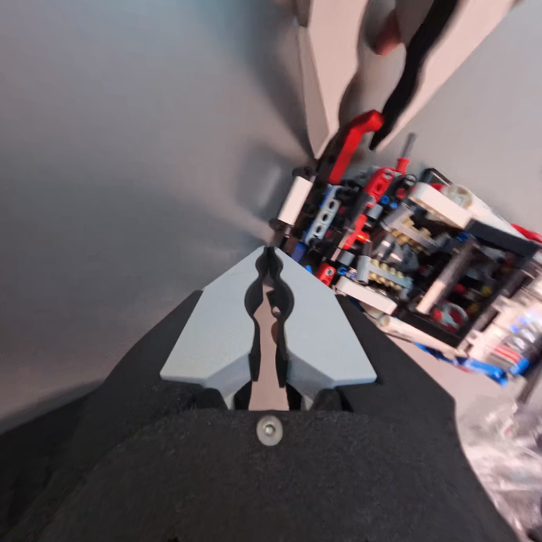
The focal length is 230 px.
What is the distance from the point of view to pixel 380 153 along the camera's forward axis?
0.493 feet

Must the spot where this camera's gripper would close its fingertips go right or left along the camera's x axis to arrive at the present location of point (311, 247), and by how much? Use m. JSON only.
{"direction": "right", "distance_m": 0.025}

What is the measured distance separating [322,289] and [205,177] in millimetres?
93

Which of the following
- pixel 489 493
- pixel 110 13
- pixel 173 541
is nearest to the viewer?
pixel 173 541

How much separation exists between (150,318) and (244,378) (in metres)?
0.11

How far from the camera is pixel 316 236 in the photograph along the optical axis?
0.14m

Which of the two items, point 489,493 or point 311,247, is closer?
point 311,247

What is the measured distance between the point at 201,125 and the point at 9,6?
0.08 metres

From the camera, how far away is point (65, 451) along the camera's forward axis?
14.7 centimetres

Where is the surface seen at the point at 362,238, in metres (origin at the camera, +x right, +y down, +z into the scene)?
(0.055, -0.019, 0.137)

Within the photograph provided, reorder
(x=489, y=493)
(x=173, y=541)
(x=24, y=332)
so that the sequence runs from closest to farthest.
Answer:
1. (x=173, y=541)
2. (x=24, y=332)
3. (x=489, y=493)

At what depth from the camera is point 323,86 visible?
3.75 inches

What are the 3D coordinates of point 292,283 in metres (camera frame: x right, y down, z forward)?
(0.010, 0.006, 0.101)

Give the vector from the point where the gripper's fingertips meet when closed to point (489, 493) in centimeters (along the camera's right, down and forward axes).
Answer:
(26.7, 28.6, 12.4)

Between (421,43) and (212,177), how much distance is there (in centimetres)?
11.0

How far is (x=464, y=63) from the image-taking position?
14.1 centimetres

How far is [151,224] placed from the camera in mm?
133

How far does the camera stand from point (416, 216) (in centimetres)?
13.5

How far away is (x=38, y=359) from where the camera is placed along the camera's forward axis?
0.14 metres

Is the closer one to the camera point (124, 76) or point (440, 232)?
point (124, 76)

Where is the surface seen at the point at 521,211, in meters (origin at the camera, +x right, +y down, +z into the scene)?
(0.218, -0.052, 0.198)

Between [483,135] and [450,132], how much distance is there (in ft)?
0.10

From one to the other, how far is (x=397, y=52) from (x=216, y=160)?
0.398ft

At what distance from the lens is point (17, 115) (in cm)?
10.4

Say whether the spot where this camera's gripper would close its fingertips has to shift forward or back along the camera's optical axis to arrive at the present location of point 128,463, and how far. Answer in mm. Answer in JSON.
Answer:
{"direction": "back", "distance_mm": 108}

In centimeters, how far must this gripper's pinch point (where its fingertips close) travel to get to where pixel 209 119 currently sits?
8.1

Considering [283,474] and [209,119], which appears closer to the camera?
[283,474]
